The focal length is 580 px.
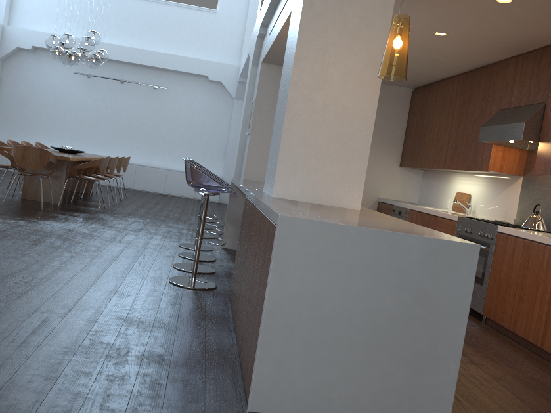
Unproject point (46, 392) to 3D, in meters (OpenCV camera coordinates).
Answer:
(-0.93, 0.76, 2.37)

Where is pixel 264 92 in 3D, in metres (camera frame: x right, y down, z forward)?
(-0.15, -1.62, 8.26)

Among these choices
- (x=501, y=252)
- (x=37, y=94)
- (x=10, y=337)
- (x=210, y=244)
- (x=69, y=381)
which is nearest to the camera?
(x=69, y=381)

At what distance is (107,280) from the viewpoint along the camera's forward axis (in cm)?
445

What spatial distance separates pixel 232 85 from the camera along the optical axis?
1398 cm

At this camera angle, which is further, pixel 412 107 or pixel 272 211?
pixel 412 107

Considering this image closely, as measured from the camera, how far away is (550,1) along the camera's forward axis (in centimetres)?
410

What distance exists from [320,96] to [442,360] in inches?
75.0

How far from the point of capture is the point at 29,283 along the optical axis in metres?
3.99

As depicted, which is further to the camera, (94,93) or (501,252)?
(94,93)

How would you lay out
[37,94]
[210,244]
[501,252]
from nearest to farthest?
[501,252] → [210,244] → [37,94]

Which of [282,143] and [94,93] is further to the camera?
[94,93]

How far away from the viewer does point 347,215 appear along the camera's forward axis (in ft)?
10.5

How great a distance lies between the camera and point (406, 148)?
8370 millimetres

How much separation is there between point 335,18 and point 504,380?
2495 mm

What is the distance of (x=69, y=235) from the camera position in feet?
20.2

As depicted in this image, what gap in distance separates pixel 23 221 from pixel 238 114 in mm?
8119

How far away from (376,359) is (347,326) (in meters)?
0.20

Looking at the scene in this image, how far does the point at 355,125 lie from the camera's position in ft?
12.7

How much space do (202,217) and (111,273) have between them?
860mm

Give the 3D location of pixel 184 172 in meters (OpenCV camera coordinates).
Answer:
(-2.19, -0.82, 13.87)

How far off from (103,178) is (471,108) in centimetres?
580

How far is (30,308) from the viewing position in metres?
3.43
